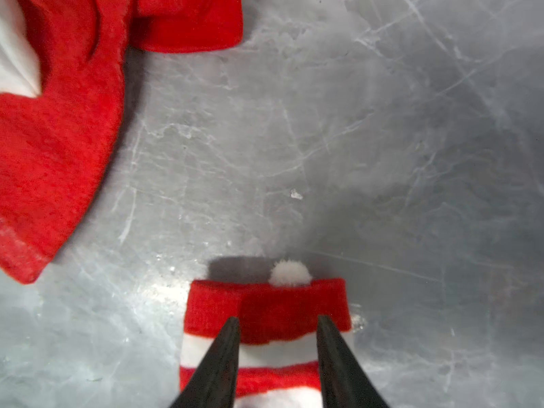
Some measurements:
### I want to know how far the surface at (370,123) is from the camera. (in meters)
around 0.111 m

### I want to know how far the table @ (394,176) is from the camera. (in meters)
around 0.112 m

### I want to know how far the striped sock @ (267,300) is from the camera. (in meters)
around 0.103 m

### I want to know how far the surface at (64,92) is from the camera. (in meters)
around 0.107 m

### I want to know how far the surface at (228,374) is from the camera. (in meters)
around 0.079 m

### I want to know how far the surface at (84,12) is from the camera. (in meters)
around 0.096 m

